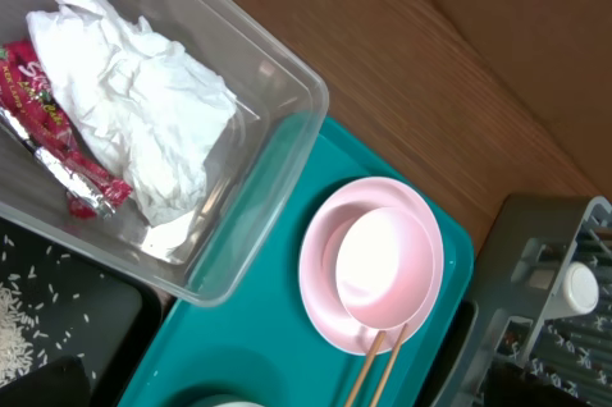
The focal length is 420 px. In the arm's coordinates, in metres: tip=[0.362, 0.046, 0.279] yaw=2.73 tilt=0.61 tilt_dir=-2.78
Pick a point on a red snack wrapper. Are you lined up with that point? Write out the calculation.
Red snack wrapper: pixel (3, 69)
Going straight down, the gripper lands at: (145, 266)
Error right in the picture ≈ -0.086 m
Error up in the picture ≈ 0.132 m
Picture right, in the arm's axes = (cos(yaw), sin(yaw)) = (cos(2.73), sin(2.73)) = (-0.916, 0.400)
Picture up, in the arm's axes = (-sin(yaw), cos(yaw)) = (-0.400, -0.916)
Move = error right · picture right + error up · picture up = -0.086 · (-0.916, 0.400) + 0.132 · (-0.400, -0.916) = (0.026, -0.155) m
Target = tip + move = (0.362, 0.046) + (0.026, -0.155) = (0.388, -0.109) m
Length of the move = √(0.026² + (-0.155)²) = 0.157 m
Lined up (within 0.02 m)? 0.157 ≥ 0.02, so no
